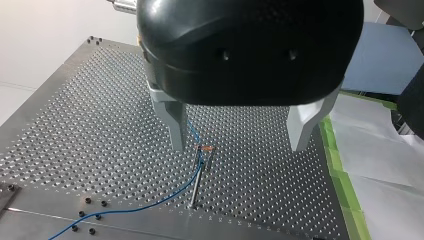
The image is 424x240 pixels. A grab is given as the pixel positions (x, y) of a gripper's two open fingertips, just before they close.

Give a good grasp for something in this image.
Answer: [[188, 187], [202, 191]]

